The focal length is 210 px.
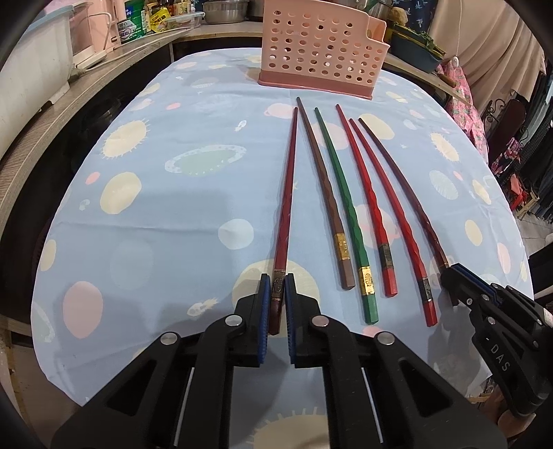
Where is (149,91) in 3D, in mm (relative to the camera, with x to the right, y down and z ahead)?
(-210, -217, 252)

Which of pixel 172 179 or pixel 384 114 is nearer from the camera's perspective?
pixel 172 179

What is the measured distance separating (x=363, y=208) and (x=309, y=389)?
14.1 cm

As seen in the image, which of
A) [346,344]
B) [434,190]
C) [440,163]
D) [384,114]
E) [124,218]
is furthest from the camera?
[384,114]

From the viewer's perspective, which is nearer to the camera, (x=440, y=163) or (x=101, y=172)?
(x=101, y=172)

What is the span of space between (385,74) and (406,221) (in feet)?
1.61

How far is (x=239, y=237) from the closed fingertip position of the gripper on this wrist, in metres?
0.04

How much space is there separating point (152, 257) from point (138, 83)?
0.56m

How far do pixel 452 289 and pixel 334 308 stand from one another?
10.5cm

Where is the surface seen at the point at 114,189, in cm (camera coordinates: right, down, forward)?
(-15.2, -3.2, 15.4)

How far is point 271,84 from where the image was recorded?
0.26m

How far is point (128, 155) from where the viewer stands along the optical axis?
0.575 ft

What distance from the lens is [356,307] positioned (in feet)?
0.41

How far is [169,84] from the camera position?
26.2cm

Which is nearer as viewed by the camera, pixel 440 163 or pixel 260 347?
pixel 260 347

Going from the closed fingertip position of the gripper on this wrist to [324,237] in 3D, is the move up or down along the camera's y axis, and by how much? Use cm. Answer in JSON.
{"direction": "up", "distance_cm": 2.5}

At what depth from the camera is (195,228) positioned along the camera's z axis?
14.4cm

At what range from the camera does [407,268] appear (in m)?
0.14

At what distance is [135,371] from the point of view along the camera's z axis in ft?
0.14

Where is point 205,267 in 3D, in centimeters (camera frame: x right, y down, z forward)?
(-4.7, 2.8, 13.1)

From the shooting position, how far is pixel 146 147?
182 millimetres

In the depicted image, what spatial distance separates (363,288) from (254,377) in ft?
0.29

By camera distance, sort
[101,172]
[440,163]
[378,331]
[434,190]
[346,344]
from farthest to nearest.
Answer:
[440,163] > [434,190] > [101,172] > [378,331] > [346,344]

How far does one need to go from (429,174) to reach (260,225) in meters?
0.21

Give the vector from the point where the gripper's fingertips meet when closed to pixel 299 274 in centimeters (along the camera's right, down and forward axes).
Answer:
(1.5, -0.2, 0.4)

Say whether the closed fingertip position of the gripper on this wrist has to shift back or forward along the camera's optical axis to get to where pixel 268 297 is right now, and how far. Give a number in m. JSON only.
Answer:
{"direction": "back", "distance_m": 0.028}

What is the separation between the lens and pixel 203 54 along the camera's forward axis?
1.198 feet
